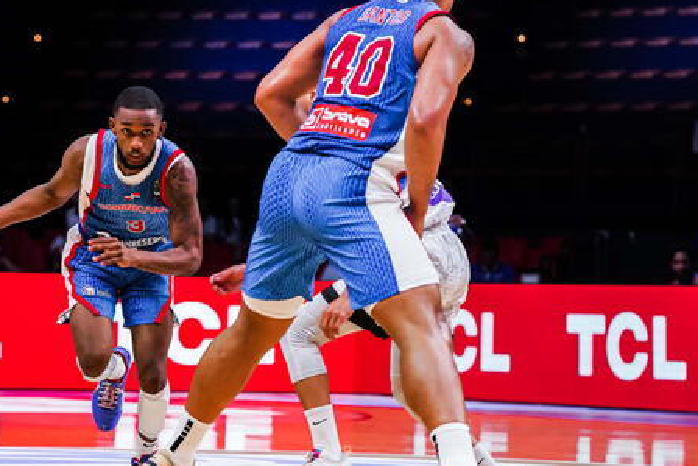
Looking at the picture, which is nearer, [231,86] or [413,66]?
[413,66]

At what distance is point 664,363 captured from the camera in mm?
15712

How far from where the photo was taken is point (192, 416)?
22.7ft

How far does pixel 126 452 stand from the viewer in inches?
415

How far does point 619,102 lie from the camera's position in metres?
25.3

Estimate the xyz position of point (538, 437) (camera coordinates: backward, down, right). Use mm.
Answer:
(-12873, 1144, 1061)

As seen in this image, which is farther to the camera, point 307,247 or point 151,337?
point 151,337

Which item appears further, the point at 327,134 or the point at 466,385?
the point at 466,385

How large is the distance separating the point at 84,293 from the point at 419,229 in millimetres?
3058

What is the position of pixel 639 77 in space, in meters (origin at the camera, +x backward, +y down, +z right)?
(-25.24, -1.71, 3.19)

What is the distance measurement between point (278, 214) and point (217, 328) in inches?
418

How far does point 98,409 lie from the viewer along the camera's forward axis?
9166 millimetres

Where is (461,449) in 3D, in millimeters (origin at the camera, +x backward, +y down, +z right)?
(-5900, 557, 290)

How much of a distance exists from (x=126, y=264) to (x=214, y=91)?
59.9ft

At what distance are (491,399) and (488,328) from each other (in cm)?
52

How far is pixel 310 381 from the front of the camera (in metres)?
8.24

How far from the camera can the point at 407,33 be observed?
6.47 m

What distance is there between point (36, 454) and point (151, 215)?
177 cm

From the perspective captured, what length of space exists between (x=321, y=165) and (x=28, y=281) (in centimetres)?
1089

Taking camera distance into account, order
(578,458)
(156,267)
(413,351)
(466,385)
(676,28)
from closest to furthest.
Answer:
(413,351)
(156,267)
(578,458)
(466,385)
(676,28)

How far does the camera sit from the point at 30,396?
1651 centimetres

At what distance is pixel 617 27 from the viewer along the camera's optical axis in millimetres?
25302

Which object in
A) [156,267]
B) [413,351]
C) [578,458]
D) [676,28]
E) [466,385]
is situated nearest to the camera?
[413,351]
